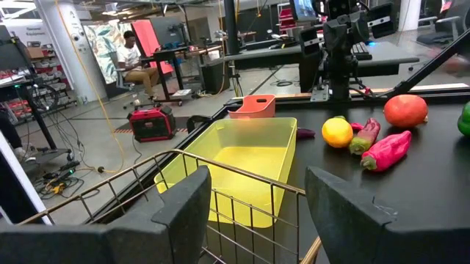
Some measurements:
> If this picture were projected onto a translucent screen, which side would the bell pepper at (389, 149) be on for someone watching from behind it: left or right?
Left.
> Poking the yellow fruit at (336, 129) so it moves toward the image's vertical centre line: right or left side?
Right.
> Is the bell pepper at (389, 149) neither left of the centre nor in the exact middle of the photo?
Yes.
